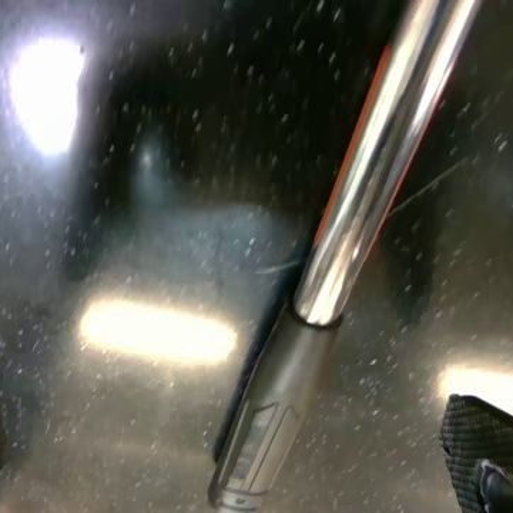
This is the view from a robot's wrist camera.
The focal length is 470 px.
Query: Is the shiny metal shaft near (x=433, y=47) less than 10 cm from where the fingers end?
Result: Yes.
